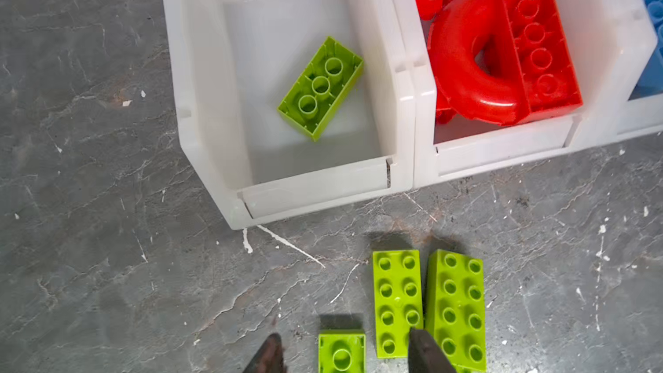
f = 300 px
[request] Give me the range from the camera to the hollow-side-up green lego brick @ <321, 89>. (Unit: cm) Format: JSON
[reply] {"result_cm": 22.0}
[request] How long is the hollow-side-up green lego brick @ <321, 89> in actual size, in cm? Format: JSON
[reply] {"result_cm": 6.6}
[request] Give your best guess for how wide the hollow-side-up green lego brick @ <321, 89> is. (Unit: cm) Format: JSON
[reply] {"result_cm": 3.6}
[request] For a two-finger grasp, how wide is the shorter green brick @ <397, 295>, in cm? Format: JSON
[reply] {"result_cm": 3.1}
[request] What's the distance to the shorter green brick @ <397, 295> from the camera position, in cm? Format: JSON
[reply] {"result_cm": 19.6}
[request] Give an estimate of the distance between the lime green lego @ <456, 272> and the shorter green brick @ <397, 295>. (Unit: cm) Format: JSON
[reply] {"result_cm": 4.1}
